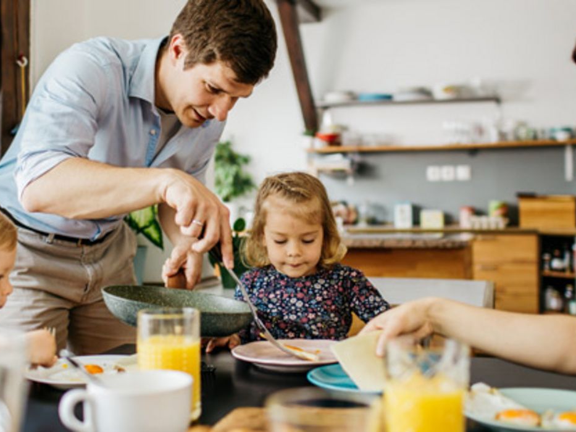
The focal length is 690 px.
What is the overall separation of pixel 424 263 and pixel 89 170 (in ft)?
10.2

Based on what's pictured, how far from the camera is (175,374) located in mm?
839

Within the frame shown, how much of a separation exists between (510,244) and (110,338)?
4.25 metres

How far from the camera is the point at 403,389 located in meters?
0.73

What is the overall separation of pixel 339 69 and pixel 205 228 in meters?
5.77

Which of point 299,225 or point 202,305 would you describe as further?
point 299,225

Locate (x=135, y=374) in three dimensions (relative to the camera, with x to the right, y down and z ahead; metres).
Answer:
(-0.19, 0.19, 0.83)

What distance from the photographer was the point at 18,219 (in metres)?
1.82

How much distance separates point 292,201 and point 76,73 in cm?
67

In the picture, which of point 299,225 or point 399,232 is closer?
point 299,225

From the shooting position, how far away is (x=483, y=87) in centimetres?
626

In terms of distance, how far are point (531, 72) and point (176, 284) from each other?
5.44 metres

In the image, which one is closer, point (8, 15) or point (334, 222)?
point (334, 222)

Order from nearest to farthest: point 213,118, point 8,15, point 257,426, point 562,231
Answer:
point 257,426, point 213,118, point 8,15, point 562,231

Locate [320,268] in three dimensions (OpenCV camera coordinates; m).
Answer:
(0.09, 0.15, 1.97)

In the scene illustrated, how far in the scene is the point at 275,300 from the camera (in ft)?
6.29

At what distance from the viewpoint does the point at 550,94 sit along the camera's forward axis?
6151mm

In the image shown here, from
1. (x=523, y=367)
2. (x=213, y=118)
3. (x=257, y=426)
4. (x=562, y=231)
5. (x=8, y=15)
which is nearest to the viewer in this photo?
(x=257, y=426)

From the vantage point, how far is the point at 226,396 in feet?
3.48

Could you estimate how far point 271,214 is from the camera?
76.3 inches

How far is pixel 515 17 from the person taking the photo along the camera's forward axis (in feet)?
20.5

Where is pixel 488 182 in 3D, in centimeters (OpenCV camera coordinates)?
(183, -30, 629)

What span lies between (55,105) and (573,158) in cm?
536
